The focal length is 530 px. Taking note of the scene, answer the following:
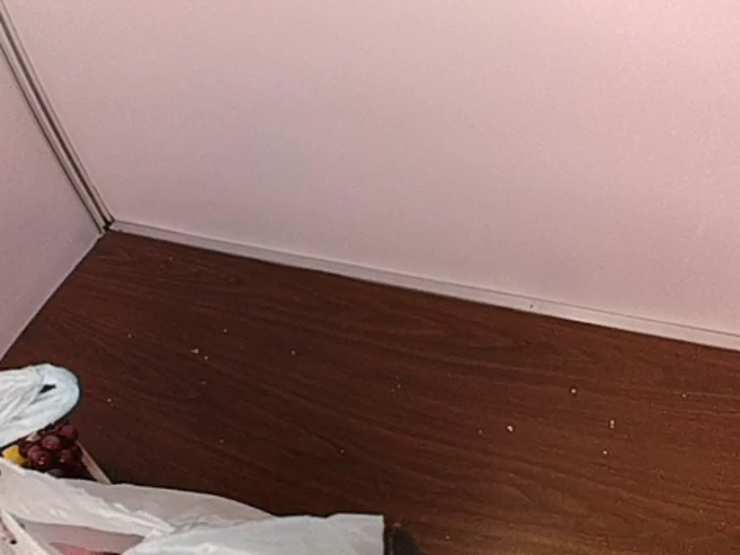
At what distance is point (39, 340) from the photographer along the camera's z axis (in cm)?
74.8

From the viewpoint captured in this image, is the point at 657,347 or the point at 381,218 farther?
the point at 381,218

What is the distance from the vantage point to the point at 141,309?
75.8 centimetres

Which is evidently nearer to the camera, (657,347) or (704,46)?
(704,46)

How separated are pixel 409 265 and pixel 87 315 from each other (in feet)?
1.69

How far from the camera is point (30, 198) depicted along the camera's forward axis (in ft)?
2.65

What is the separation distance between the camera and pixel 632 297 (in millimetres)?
593

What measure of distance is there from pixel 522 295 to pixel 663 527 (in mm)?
337

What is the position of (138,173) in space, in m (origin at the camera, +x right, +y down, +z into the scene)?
(-0.381, -0.170, 0.808)

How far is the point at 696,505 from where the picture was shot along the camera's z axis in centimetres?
43.5

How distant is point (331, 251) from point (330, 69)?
28.3 cm

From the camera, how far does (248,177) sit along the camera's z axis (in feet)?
2.35

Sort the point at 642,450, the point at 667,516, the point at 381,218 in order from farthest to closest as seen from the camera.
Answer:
the point at 381,218
the point at 642,450
the point at 667,516

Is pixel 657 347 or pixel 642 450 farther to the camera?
pixel 657 347

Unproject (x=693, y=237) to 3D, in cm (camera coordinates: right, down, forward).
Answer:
(35.0, -4.2, 50.1)

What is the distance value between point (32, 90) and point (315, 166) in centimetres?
54.4

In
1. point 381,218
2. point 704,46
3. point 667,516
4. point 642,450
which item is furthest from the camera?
point 381,218

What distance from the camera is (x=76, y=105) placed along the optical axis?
750 millimetres

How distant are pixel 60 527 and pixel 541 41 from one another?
0.51 meters

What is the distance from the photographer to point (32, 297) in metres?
0.84

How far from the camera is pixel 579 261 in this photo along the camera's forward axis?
1.940 feet

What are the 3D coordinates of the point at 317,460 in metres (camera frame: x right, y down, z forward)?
(-0.057, 0.198, 0.555)

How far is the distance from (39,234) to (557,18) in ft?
2.92
